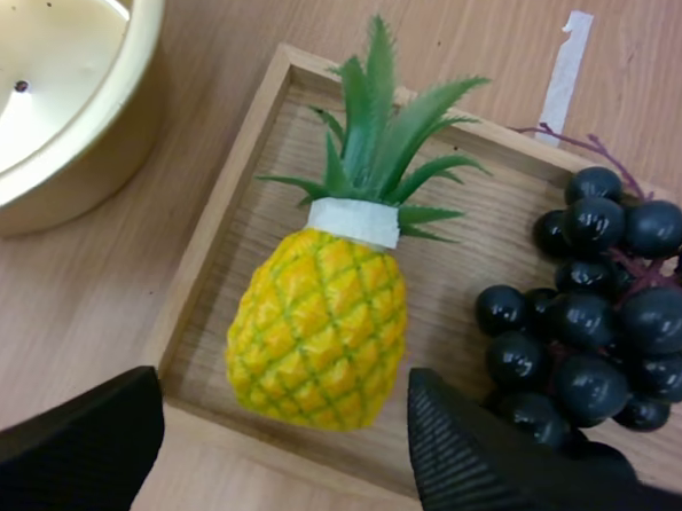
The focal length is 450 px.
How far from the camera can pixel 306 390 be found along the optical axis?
0.419 feet

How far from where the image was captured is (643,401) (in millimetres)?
158

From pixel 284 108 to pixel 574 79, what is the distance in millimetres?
147

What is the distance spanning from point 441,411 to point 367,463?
10.1cm

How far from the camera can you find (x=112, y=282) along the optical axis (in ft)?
0.630

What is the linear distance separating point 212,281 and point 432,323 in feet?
0.311

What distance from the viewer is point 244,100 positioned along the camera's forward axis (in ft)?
0.696

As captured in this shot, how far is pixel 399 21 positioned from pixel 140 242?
0.166 m

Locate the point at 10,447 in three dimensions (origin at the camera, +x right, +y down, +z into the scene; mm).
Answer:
(-52, 30, 67)

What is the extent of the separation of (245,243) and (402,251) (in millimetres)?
68

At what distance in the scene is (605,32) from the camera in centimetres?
23.3

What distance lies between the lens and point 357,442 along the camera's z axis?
178 millimetres

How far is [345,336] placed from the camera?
0.129 meters

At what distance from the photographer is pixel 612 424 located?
18.8cm

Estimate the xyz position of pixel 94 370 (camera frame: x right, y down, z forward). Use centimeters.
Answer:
(-10.5, 4.9, 18.5)

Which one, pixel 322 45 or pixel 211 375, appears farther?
pixel 322 45

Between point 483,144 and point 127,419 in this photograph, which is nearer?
point 127,419

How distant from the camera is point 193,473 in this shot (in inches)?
7.06

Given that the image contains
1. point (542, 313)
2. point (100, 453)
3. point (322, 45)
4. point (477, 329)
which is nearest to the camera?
point (100, 453)

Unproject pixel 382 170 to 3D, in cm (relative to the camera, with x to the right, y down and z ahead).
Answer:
(1.3, -2.8, 14.7)

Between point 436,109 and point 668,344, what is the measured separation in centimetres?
10.7

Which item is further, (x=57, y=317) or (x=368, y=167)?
(x=57, y=317)

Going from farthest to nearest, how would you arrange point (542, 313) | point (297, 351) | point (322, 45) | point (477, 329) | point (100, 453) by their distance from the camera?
point (322, 45) > point (477, 329) > point (542, 313) > point (297, 351) > point (100, 453)
